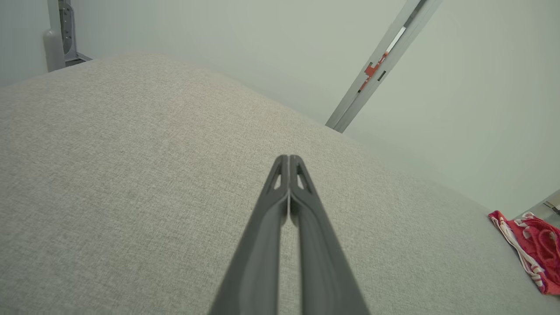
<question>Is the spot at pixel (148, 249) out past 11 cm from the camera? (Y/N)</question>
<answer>Y</answer>
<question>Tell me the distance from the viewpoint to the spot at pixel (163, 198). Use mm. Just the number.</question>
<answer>196</answer>
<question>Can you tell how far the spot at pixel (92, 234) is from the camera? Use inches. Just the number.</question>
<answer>6.1</answer>
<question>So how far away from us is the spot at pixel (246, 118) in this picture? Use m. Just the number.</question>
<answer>0.348</answer>
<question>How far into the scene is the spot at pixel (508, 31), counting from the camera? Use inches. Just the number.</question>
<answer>21.9</answer>
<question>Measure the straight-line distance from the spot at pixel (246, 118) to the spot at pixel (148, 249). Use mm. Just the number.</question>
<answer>231</answer>
